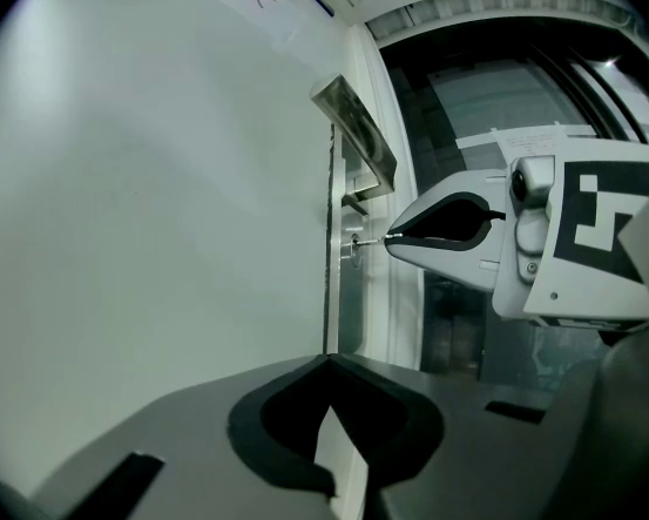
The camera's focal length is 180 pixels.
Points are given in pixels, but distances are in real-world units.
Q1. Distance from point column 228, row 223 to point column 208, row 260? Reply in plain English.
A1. Straight line: 1.0 in.

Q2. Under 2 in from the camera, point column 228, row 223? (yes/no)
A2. no

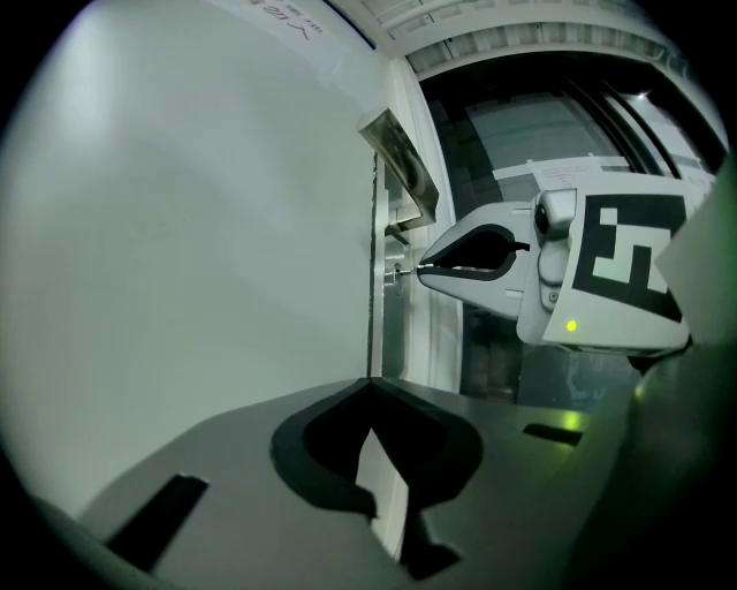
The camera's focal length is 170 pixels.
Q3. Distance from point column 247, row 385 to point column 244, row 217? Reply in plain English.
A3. Straight line: 3.7 in.

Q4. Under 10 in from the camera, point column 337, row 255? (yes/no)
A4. yes

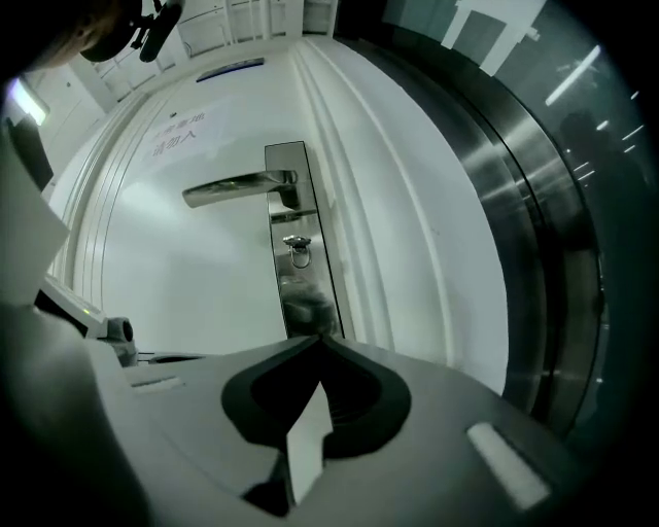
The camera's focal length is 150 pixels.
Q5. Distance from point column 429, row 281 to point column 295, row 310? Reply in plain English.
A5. Straight line: 6.2 in.

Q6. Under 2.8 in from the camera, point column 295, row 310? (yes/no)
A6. no

